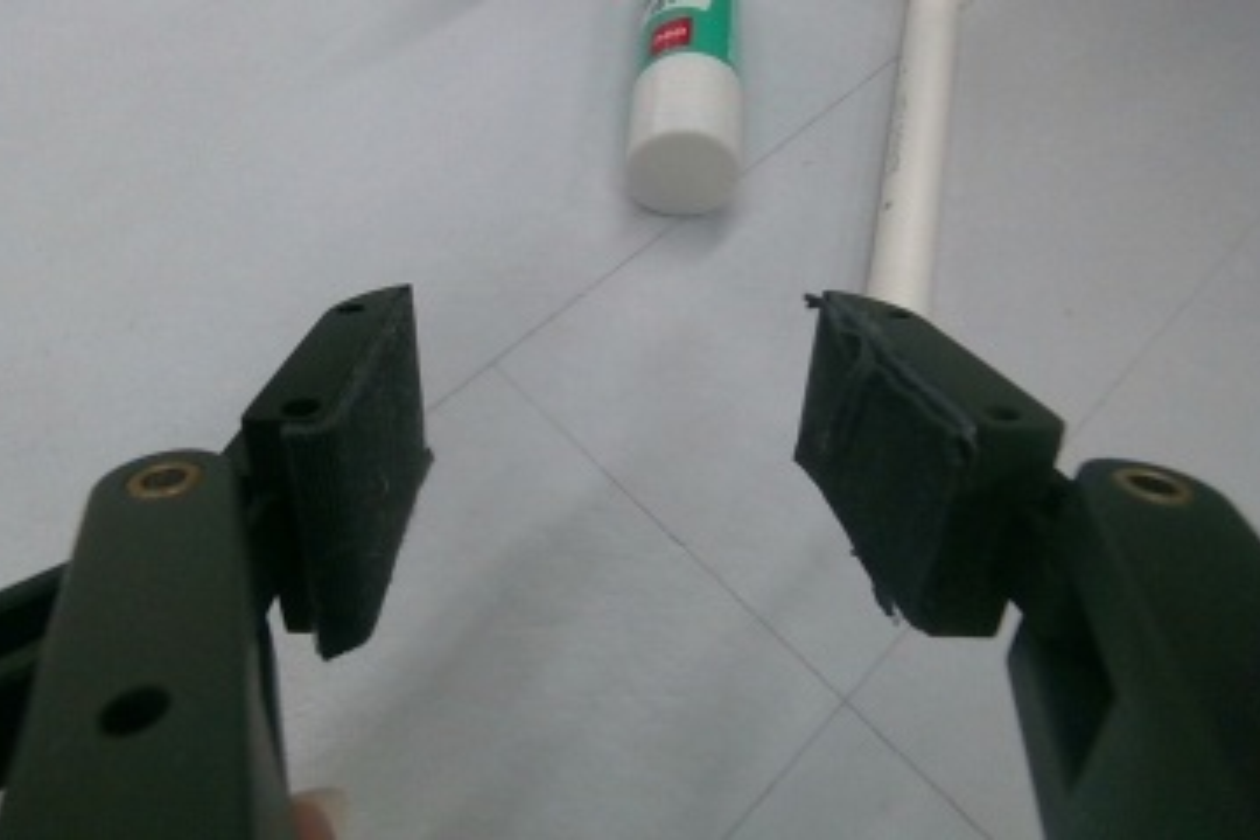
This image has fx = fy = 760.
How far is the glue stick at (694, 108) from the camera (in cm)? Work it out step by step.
True span ≈ 2.4 cm
Endpoints: (631, 108), (740, 108)
Span in pixels = 740 − 631 = 109 px
Depth = focal length × true span / span in pixels = 760 × 2.4 / 109 = 16.7 cm
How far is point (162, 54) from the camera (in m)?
0.213
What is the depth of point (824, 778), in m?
0.120
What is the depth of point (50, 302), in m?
0.171
